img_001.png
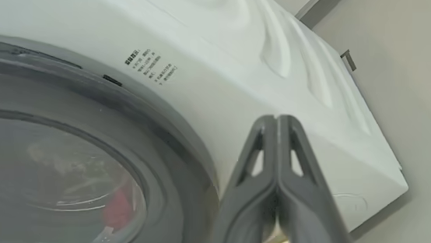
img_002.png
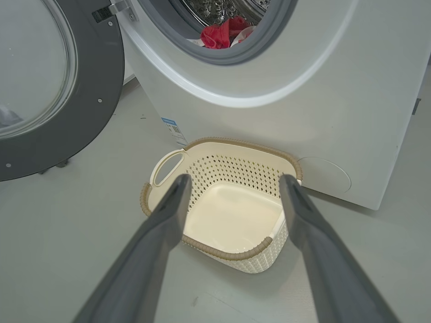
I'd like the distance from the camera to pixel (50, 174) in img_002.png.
Relative to the camera, pixel (50, 174) in img_002.png sits at a depth of 94.2 cm.
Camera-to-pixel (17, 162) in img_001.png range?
Relative to the camera, pixel (17, 162) in img_001.png sits at a depth of 53.1 cm.
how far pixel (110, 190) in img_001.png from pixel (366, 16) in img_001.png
The actual distance between pixel (110, 190) in img_001.png and pixel (366, 16) in img_001.png is close to 70.5 cm.
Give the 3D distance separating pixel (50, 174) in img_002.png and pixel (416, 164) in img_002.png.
distance from pixel (50, 174) in img_002.png to pixel (416, 164) in img_002.png is roughly 122.4 cm
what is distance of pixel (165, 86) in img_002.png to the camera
Pixel (165, 86) in img_002.png lies at roughly 52.6 cm from the camera.
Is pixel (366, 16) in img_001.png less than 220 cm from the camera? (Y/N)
Y.
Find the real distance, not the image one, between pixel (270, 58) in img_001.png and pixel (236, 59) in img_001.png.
The vector from pixel (270, 58) in img_001.png to pixel (236, 59) in img_001.png has a length of 9.4 cm.
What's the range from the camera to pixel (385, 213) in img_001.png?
The camera is separated from pixel (385, 213) in img_001.png by 58.3 cm.
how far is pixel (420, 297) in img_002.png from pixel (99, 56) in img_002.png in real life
The actual distance between pixel (99, 56) in img_002.png and pixel (420, 297) in img_002.png is close to 68.6 cm.
